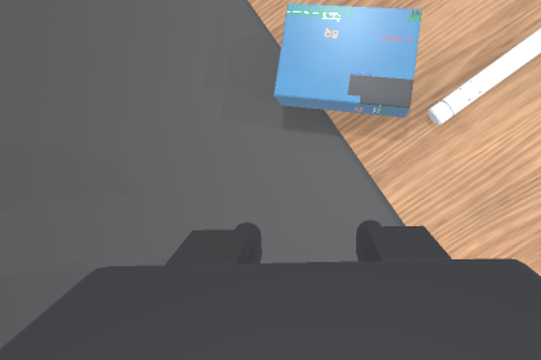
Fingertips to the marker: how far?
It's 164mm.
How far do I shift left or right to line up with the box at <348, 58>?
Just about 27mm to the right.
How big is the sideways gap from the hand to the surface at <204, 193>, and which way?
79mm to the left or so.
